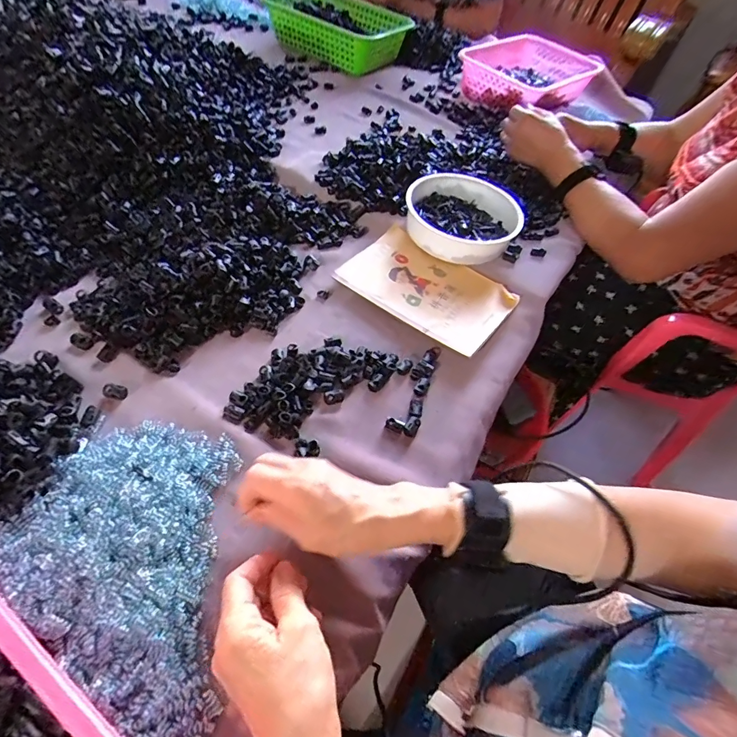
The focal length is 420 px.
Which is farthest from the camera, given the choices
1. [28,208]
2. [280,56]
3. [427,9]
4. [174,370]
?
[427,9]

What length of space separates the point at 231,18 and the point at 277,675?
1.276 meters

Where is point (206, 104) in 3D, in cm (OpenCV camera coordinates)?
(-24.9, -40.5, 63.9)

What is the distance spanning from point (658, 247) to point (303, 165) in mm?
572

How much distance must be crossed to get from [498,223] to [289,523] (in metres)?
0.531

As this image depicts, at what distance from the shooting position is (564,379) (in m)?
0.813

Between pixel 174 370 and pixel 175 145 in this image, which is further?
pixel 175 145

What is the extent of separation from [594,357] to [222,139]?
735 mm

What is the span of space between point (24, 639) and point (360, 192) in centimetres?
60.0

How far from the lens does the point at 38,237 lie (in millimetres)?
490

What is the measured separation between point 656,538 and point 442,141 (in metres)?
0.715

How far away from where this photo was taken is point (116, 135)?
1.806ft

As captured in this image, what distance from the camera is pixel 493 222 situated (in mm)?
632

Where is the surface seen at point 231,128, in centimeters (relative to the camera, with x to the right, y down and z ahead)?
(-21.3, -37.3, 64.7)

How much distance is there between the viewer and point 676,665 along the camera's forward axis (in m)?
0.236

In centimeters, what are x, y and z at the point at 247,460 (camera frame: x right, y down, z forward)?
(-11.4, 8.6, 39.1)

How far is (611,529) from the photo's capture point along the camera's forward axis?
30.1 centimetres

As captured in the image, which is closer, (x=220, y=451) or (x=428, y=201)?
(x=220, y=451)

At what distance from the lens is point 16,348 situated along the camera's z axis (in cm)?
42.4

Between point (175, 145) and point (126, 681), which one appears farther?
point (175, 145)

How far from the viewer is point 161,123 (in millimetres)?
578

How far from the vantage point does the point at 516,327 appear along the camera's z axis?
0.533 m

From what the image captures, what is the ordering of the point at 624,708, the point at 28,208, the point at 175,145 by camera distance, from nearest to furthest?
the point at 624,708 < the point at 28,208 < the point at 175,145
